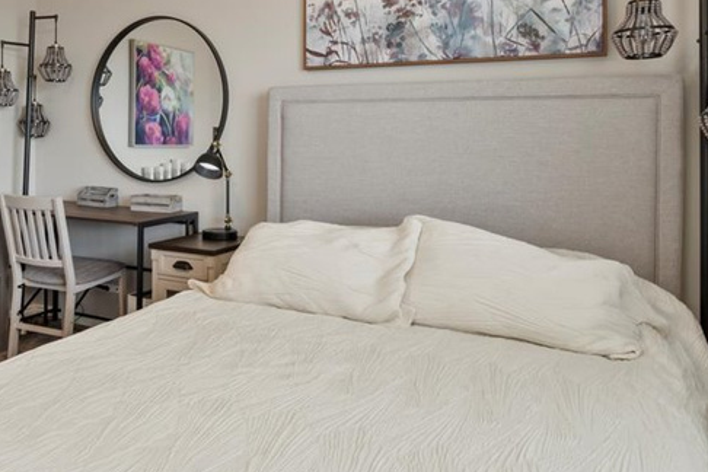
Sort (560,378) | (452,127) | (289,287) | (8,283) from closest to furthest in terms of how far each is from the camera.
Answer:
(560,378) < (289,287) < (452,127) < (8,283)

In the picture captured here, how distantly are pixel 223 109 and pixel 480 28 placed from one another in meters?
1.31

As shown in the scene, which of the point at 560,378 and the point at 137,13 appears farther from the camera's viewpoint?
the point at 137,13

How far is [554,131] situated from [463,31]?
22.7 inches

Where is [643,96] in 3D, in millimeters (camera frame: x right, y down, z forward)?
(1039, -534, 2745)

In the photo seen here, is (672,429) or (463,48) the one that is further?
(463,48)

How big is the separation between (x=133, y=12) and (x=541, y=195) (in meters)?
2.36

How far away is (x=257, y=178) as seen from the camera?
137 inches

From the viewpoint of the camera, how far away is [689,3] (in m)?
2.75

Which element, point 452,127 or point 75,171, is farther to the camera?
point 75,171

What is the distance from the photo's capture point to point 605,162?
2.81 meters

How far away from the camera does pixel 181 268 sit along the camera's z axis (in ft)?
10.2

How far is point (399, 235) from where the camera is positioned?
105 inches

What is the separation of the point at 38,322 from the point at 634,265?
2852mm

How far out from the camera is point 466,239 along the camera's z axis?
2.55 metres

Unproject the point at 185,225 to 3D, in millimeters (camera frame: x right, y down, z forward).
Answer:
(-910, -62, 3629)

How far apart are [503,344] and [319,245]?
730mm

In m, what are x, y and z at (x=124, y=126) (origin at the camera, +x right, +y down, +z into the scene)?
(-1.31, -0.63, 3.74)

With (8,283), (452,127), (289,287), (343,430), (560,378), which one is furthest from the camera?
(8,283)

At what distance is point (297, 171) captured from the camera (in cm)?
324

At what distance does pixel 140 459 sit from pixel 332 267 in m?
1.30

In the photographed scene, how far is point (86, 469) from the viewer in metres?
1.23

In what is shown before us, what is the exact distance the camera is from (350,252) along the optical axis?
2.57 meters
